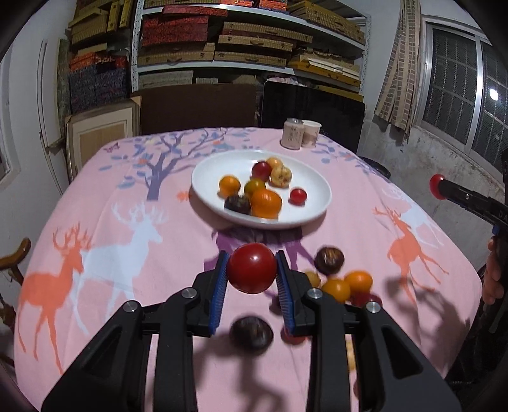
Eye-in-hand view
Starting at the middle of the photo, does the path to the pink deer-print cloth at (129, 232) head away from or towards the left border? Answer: towards
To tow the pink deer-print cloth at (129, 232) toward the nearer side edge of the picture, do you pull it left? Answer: yes
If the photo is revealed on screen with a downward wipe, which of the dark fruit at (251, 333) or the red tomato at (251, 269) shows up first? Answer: the red tomato
